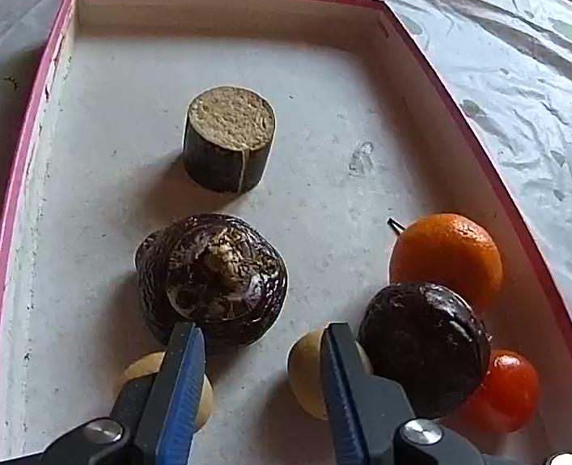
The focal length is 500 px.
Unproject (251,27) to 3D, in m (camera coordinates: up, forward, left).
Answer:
(0.120, 0.276, 0.020)

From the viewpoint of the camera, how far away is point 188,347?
109mm

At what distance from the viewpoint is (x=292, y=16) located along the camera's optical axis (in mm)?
276

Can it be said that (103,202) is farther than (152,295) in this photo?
Yes

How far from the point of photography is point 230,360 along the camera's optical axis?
15.9cm

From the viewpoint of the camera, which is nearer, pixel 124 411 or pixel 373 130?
pixel 124 411

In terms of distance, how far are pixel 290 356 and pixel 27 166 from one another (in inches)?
4.45

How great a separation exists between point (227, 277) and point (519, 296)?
119 mm

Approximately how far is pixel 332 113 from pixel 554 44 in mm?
269

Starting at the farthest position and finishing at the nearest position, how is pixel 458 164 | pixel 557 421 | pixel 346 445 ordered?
pixel 458 164, pixel 557 421, pixel 346 445

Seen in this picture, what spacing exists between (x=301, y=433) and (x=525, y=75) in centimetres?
30.9

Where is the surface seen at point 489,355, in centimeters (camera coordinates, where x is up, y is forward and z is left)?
(-3.9, 14.3, -6.3)

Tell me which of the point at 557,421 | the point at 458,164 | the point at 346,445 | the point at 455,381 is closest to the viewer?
the point at 346,445

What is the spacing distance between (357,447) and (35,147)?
158 mm

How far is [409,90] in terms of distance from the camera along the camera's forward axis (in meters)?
0.261

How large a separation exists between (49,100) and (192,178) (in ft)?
0.239

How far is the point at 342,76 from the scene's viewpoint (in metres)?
0.267

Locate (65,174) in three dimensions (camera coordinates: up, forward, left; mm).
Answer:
(23, 188, 90)

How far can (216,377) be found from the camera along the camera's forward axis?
0.506 ft

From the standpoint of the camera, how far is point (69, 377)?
142 millimetres

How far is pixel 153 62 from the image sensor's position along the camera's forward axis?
24.2 centimetres

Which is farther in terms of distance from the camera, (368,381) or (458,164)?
(458,164)

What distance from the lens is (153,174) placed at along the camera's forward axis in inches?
7.79
